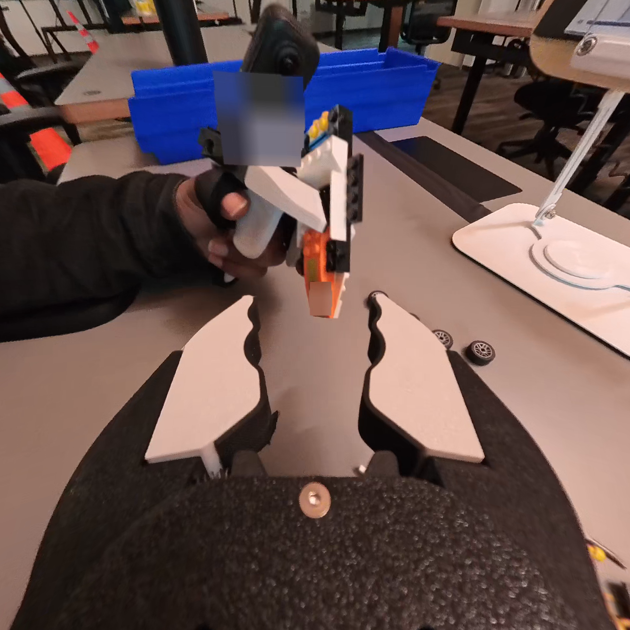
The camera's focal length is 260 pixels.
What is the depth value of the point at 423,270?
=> Around 30.3 cm
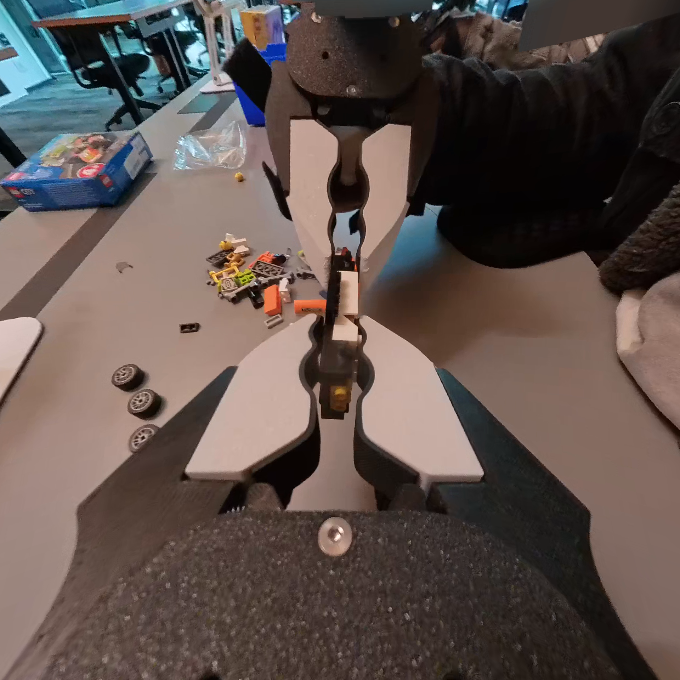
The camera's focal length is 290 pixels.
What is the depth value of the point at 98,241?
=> Around 37.1 cm
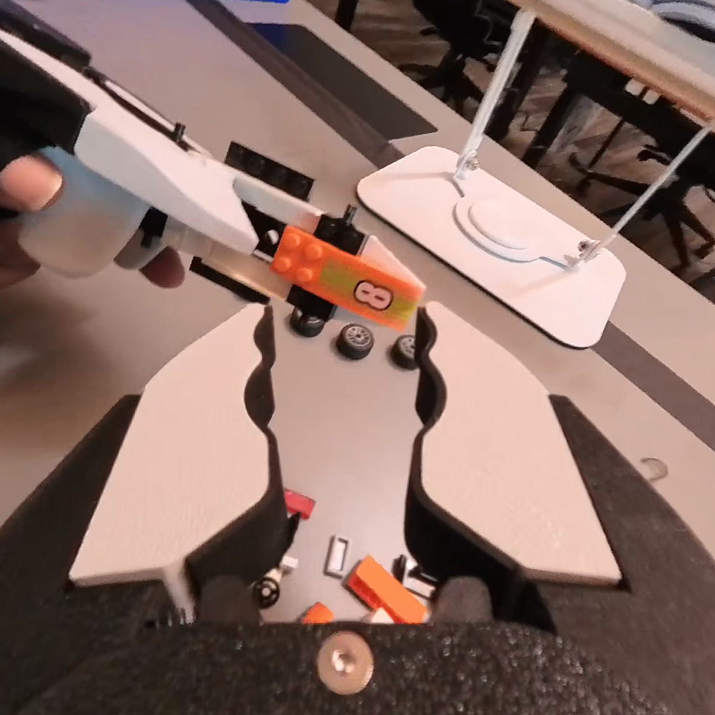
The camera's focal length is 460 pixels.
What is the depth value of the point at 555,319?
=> Around 35.1 cm
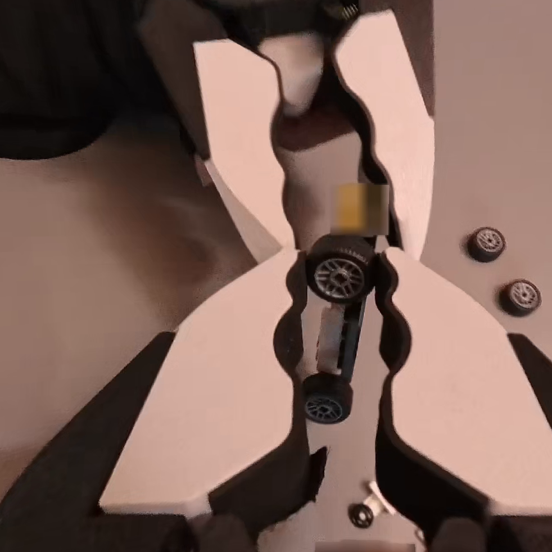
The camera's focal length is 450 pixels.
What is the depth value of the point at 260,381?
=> Around 8.3 cm
